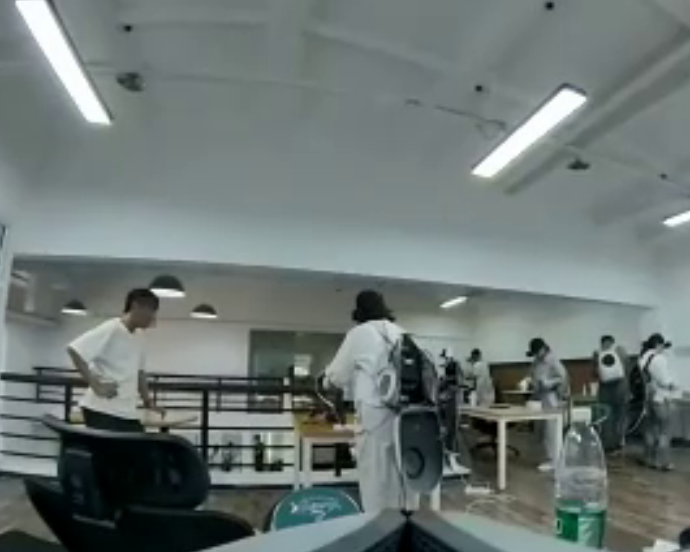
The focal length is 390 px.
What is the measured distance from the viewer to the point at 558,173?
4142 millimetres

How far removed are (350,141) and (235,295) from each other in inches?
103.82

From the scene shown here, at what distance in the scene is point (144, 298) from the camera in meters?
2.462

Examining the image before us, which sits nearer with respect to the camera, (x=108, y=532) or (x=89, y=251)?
(x=108, y=532)

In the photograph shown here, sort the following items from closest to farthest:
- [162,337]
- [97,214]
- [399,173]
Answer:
[97,214] → [399,173] → [162,337]

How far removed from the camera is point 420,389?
2.069m

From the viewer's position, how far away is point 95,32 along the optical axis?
279.4 cm

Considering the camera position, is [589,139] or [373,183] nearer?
[589,139]

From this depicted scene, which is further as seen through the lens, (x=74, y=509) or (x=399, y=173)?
(x=399, y=173)

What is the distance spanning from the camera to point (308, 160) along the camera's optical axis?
4.208 meters

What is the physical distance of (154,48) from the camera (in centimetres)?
304.8

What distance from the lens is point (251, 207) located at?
3.975m

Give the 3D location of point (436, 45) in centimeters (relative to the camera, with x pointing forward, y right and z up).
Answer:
(292.5, 67.6, 187.5)

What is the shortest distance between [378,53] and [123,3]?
2019mm

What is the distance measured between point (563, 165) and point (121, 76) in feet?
13.228

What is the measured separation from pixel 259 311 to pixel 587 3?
16.285 ft

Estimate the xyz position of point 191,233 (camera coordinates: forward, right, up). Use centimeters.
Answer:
(380.2, -148.9, 42.9)

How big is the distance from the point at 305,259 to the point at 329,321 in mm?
1807

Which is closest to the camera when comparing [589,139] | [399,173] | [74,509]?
[74,509]

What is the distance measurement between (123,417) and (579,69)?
427.0cm

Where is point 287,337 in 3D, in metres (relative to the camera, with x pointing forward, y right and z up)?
(5.407, -0.800, -0.834)

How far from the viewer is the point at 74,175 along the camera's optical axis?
369.5 cm

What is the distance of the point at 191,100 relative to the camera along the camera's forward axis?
3637 mm
